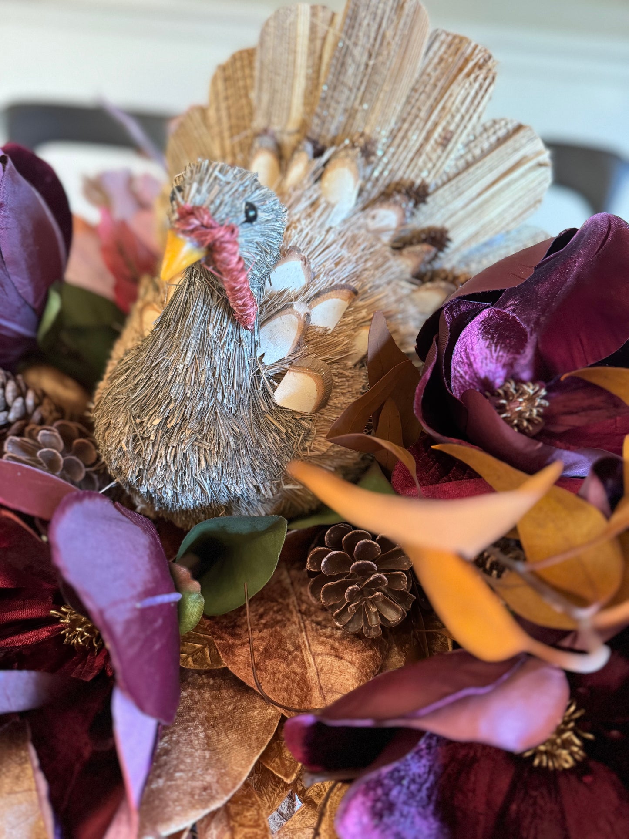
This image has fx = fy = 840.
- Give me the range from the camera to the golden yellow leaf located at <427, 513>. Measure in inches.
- about 10.3 in
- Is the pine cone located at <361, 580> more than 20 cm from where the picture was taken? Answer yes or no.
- yes
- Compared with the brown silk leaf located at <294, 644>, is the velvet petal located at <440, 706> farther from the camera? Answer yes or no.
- no
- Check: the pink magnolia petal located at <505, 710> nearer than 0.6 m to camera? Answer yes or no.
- yes
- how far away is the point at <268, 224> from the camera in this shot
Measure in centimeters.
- about 33.4 cm
